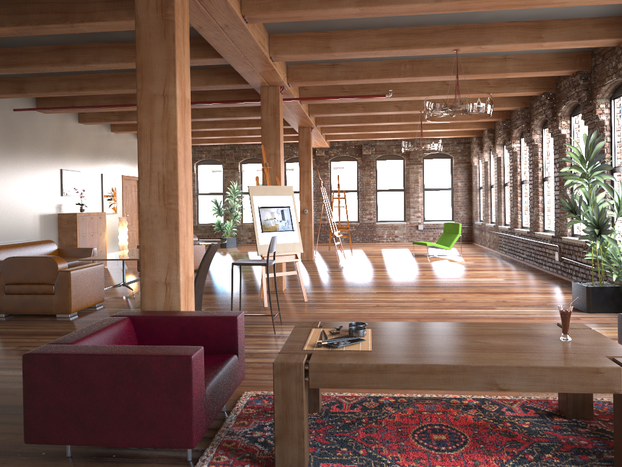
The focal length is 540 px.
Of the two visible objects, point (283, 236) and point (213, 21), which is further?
point (283, 236)

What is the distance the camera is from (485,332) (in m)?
3.08

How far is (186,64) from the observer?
12.8ft

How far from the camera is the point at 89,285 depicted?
22.4 feet

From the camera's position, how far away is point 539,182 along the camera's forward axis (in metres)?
10.4

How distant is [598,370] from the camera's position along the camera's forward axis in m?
2.41

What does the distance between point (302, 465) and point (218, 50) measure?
4834 millimetres

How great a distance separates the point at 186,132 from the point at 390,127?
10359mm

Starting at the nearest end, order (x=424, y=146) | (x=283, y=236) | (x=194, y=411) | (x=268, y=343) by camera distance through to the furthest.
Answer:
(x=194, y=411) < (x=268, y=343) < (x=283, y=236) < (x=424, y=146)

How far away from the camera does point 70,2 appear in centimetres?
530

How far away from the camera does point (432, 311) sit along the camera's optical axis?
6437mm

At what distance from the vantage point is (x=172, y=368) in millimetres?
2550

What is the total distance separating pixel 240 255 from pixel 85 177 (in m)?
4.34

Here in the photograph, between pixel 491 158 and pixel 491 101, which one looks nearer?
pixel 491 101

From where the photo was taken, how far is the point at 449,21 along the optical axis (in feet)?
20.5

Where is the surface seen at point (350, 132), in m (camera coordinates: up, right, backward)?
(1.95, 1.01, -13.85)

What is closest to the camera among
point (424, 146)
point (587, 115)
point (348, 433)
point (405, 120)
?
point (348, 433)

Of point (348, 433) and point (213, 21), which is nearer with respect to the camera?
point (348, 433)

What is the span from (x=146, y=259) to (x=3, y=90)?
255 inches

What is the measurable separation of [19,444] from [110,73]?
6511mm

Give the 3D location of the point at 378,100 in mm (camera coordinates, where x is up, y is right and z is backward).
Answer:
(1918, 1198, -9516)

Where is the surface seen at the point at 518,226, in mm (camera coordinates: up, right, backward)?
(-394, 4570, -11855)

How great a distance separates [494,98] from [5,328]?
357 inches
